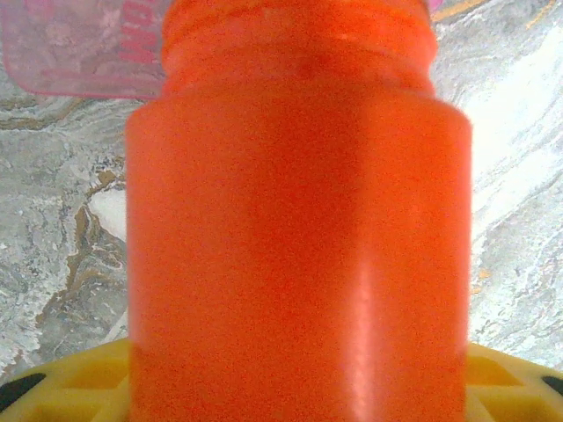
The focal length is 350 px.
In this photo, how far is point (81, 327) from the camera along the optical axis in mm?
138

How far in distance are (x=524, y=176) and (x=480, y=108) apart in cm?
2.7

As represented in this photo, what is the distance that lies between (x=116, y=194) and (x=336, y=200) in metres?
0.092

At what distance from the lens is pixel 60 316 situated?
136 mm

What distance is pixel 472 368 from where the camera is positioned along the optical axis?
0.218 ft

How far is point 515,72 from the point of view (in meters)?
0.093

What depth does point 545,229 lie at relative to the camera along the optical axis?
0.112m

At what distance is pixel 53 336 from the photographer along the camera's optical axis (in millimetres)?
141

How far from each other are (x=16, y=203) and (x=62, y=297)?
0.131ft

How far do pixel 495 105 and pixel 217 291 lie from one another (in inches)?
3.70

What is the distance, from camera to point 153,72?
0.096m

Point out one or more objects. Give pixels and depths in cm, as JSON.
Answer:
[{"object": "bright orange translucent cylindrical bottle", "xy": [295, 220], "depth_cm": 4.5}]

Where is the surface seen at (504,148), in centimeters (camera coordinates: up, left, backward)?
(1.9, -6.5, -10.1)

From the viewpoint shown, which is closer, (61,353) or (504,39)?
(504,39)

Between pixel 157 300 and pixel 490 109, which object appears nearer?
pixel 157 300

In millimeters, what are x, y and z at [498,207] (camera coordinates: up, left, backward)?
(1, -68, -109)

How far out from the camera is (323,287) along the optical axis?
0.045 metres
